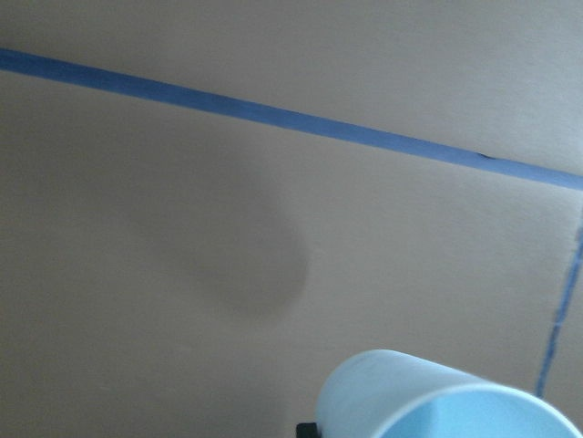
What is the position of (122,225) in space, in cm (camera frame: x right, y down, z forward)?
(-8.7, 0.2, 21.9)

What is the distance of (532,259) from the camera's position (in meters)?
0.286

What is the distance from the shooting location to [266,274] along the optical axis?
0.790ft

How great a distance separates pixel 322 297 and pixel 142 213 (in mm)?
112

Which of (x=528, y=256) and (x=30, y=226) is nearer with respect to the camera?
(x=30, y=226)

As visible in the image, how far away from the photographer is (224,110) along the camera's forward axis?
22.5 cm

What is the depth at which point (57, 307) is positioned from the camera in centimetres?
21.5

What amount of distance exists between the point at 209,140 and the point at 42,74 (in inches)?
3.30

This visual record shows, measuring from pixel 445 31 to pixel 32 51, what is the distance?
22.4 cm

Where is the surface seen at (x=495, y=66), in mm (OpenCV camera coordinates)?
(126, -96, 263)

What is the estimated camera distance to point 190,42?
0.714 feet

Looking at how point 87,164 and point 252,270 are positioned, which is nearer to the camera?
point 87,164

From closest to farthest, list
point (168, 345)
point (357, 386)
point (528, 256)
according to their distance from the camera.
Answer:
point (357, 386)
point (168, 345)
point (528, 256)

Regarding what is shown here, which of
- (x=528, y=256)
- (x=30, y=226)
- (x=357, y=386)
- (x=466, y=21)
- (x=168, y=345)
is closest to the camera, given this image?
(x=357, y=386)

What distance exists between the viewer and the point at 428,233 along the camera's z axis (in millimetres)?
264

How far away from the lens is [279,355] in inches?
9.77

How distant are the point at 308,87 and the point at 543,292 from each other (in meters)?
0.213

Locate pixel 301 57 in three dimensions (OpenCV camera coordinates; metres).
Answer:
(0.006, -0.090, 0.233)

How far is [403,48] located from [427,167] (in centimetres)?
7.1

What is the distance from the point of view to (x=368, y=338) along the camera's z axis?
0.261 m

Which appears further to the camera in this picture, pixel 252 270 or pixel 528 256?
pixel 528 256

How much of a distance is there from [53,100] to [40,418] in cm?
16.2

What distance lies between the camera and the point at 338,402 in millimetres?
183
